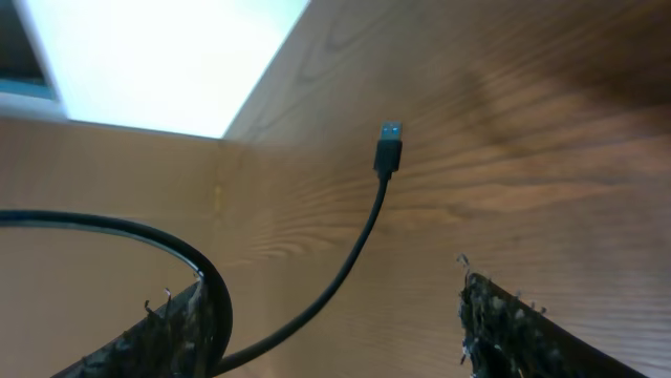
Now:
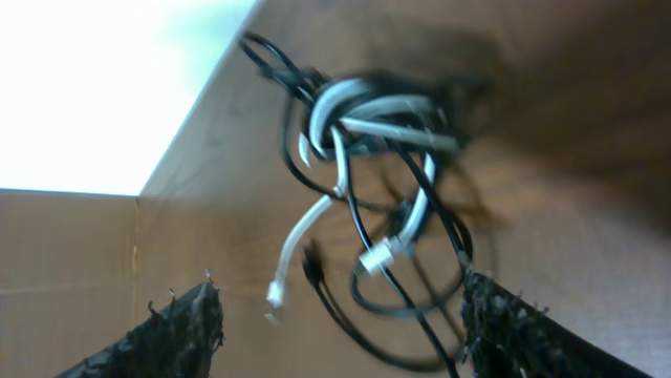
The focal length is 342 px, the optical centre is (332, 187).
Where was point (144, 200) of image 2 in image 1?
[226, 142]
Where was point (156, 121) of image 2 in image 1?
[244, 60]
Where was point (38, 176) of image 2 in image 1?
[136, 113]
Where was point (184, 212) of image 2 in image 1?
[268, 154]
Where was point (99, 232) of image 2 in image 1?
[186, 170]
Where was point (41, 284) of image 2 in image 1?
[139, 212]
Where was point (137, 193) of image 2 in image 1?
[220, 136]
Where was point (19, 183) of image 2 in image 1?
[121, 119]
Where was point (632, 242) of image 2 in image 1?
out of view
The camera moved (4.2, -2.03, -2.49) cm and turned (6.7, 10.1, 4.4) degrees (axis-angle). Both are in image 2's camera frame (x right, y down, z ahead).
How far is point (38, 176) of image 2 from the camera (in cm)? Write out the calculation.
In image 1: (136, 113)
Lens distortion: small
Corrected for the turn = (136, 113) rotated by (-6.7, -10.1, -4.4) degrees = (46, 167)
Parallax in y = 167 − 176 = -9 px, too small to triangulate
Estimated depth ≈ 73.8 cm
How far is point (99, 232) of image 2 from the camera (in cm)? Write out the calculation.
In image 1: (186, 170)
Lens distortion: small
Corrected for the turn = (186, 170) rotated by (-6.7, -10.1, -4.4) degrees = (108, 225)
Parallax in x = 108 − 99 = 9 px, too small to triangulate
Estimated depth ≈ 82.9 cm
